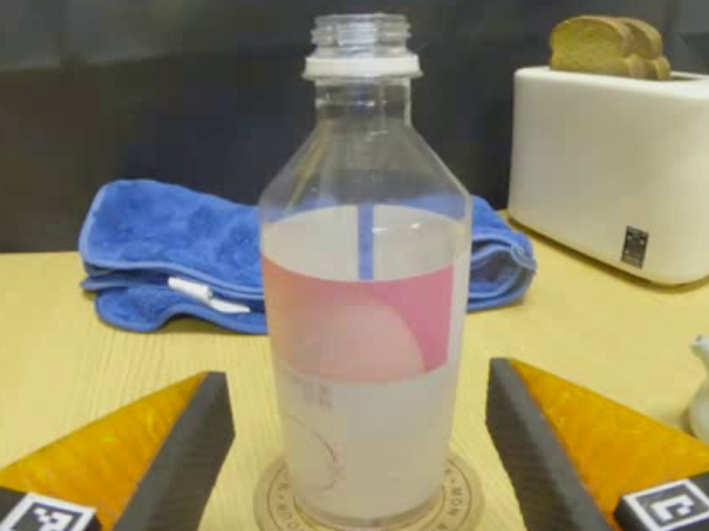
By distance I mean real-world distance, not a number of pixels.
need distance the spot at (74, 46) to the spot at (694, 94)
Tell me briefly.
Approximately 18.6 in.

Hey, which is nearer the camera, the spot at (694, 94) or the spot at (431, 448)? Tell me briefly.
Looks like the spot at (431, 448).

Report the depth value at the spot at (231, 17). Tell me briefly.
The camera is 14.8 in from the spot at (231, 17).

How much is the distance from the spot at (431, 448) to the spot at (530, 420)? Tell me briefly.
About 2.8 in apart.

